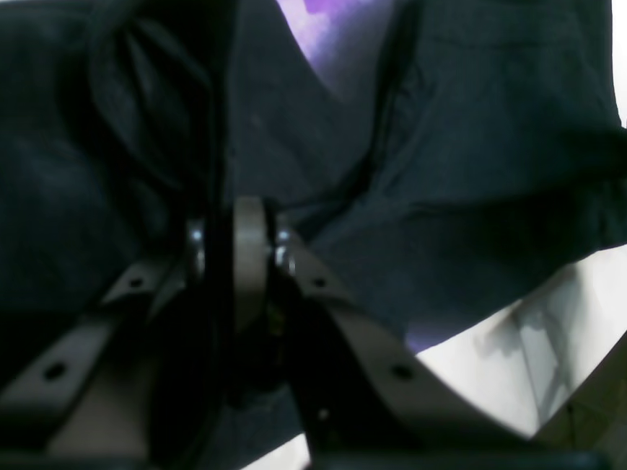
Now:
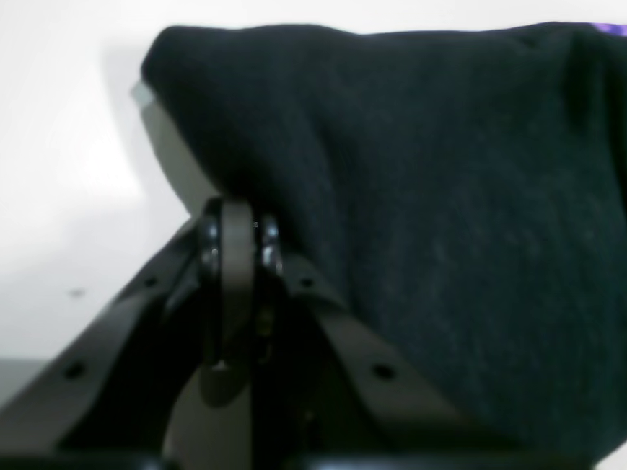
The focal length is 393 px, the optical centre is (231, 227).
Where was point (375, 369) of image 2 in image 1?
on the gripper
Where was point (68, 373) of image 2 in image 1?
on the gripper
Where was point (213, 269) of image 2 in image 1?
on the gripper
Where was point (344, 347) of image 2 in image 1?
on the gripper
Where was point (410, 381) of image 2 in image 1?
on the gripper
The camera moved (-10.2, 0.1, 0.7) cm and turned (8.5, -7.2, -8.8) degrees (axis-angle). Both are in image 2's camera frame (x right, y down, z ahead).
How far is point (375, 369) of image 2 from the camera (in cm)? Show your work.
In image 1: it moves with the camera, so can't triangulate
Depth by eye ≈ 6.3 cm
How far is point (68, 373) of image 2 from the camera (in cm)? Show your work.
In image 1: it moves with the camera, so can't triangulate
Depth by eye ≈ 6.2 cm
